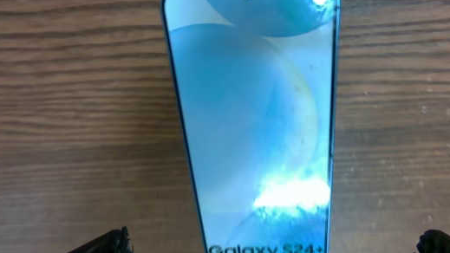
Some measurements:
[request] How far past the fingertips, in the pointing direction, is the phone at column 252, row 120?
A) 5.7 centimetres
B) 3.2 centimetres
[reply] A) 5.7 centimetres
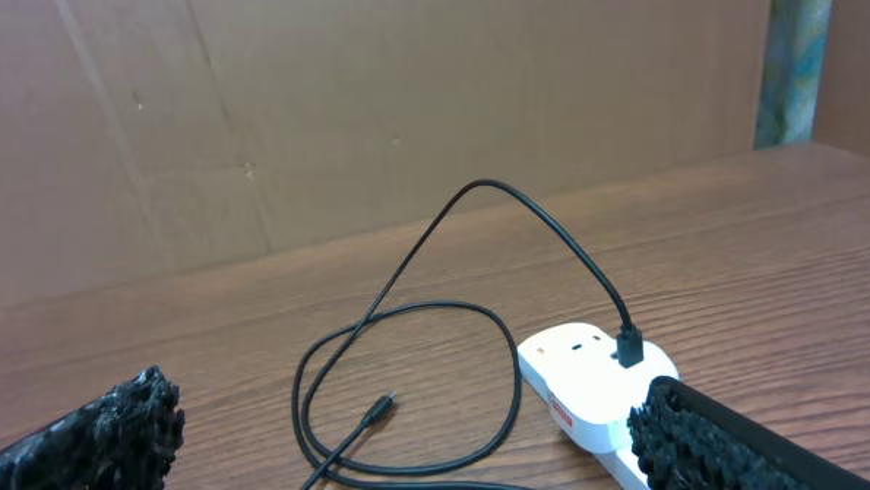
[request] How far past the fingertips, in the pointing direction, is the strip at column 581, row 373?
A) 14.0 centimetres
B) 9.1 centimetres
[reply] A) 14.0 centimetres
